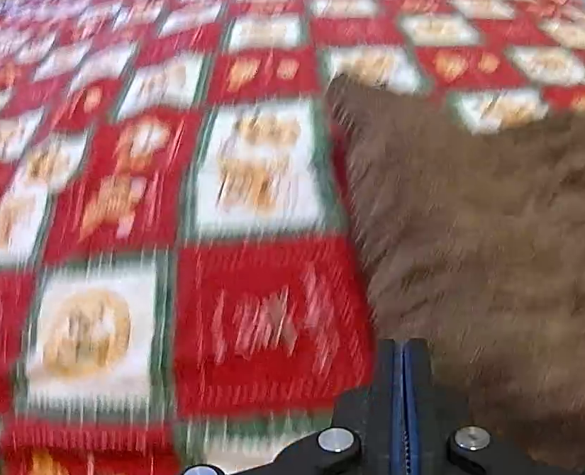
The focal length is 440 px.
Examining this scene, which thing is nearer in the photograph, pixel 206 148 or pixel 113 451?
pixel 113 451

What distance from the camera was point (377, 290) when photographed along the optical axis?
16.6 centimetres

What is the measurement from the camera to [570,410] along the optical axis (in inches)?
4.60

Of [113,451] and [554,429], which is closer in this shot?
[554,429]

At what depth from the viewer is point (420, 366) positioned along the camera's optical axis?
0.333 feet

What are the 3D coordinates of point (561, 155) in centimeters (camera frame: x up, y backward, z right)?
(4.7, -20.5, 14.7)

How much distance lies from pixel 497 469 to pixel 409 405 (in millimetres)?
27

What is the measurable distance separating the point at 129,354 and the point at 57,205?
143 mm

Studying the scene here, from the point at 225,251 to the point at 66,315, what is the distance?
0.09 meters

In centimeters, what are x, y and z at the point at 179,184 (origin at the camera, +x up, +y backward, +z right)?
(3.3, -26.8, -7.2)

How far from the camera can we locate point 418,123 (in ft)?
0.73

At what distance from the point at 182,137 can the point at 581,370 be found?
285 millimetres

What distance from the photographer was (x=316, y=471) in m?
0.07

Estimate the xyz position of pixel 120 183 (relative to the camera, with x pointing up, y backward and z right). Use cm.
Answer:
(3.5, -27.5, -11.7)

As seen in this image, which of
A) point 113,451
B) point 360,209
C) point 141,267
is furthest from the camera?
point 141,267

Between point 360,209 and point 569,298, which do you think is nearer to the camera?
point 569,298

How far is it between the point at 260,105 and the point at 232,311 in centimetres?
18.8

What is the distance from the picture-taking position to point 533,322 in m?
0.13

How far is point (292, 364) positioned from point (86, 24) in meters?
0.66

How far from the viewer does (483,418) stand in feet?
0.40

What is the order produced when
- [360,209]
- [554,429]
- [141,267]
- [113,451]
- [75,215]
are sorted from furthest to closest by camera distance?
[75,215]
[141,267]
[360,209]
[113,451]
[554,429]

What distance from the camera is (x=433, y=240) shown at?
0.524ft

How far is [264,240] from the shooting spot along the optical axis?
0.750ft
